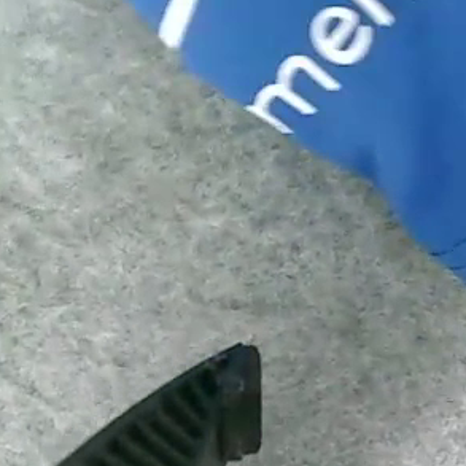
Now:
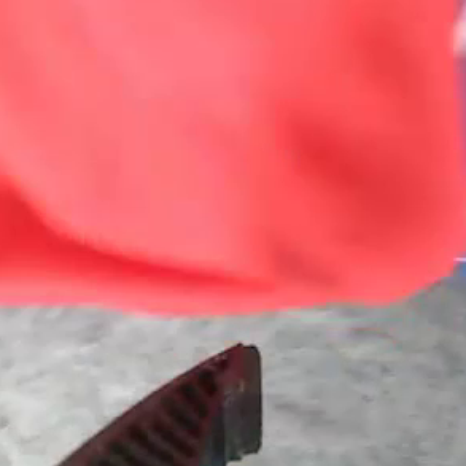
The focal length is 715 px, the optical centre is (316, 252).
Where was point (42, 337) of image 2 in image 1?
[23, 310]
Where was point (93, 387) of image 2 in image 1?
[78, 338]
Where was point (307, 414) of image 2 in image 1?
[252, 306]
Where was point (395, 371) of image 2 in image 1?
[305, 245]
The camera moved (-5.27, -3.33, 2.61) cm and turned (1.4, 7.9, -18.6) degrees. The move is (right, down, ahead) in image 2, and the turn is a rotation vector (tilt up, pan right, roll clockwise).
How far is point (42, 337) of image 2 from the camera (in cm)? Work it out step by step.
Same point in image 1: (23, 310)
Lens distortion: small
Without the rotation = (23, 310) rotated by (-1.4, -7.9, 18.6) degrees = (-105, 212)
Disparity in x = -105 − 42 = -147 px
Pixels from centre = -105 − 316 = -421 px
Depth = (focal length × move right − pixels from centre × move ahead) / disparity = (715 × (-5.27) − (-421) × 2.61) / (-147) = (-3768.05 − (-1098.81)) / (-147) = -2669.24 / (-147) = 18.2 cm
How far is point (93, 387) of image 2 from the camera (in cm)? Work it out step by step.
Same point in image 1: (78, 338)
Lens distortion: small
Without the rotation = (78, 338) rotated by (-1.4, -7.9, 18.6) degrees = (-56, 259)
Disparity in x = -56 − 93 = -149 px
Pixels from centre = -56 − 316 = -372 px
Depth = (focal length × move right − pixels from centre × move ahead) / disparity = (715 × (-5.27) − (-372) × 2.61) / (-149) = (-3768.05 − (-970.92)) / (-149) = -2797.13 / (-149) = 18.8 cm
